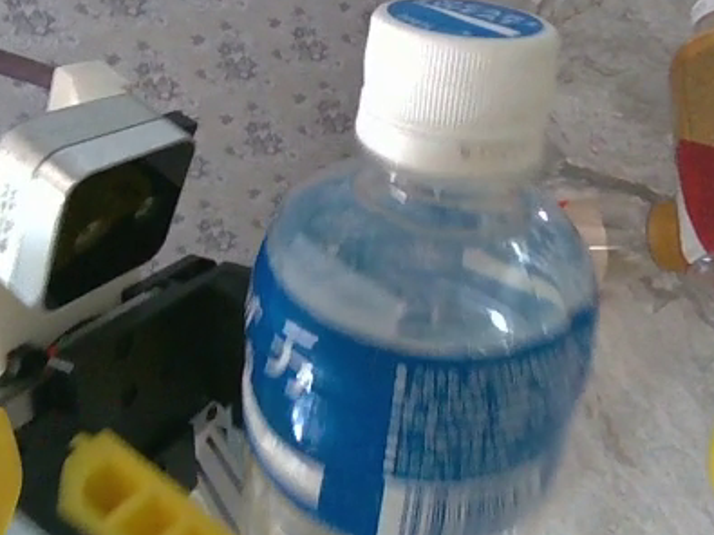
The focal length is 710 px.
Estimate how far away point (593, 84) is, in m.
0.541
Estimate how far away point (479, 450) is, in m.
0.111
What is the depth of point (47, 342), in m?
0.192
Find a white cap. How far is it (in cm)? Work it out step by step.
Location: (456, 69)
Endpoints: (364, 76), (552, 101)
Size in the image = √((552 - 364)² + (101 - 76)²) = 190 px
Actual size ≈ 3.1 cm
Depth = focal length · actual size / size in the image = 710 · 3.1 / 190 = 11.6 cm
